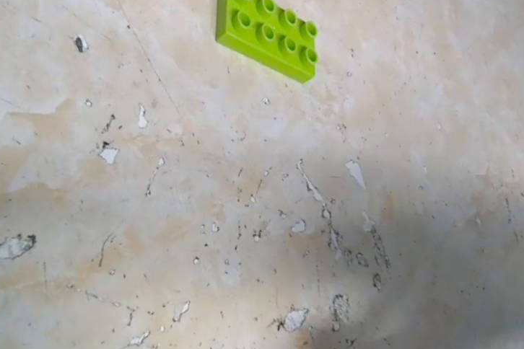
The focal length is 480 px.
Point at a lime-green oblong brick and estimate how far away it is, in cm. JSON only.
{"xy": [268, 29], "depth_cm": 25.9}
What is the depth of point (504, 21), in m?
0.487
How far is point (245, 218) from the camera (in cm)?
24.0
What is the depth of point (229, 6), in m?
0.250
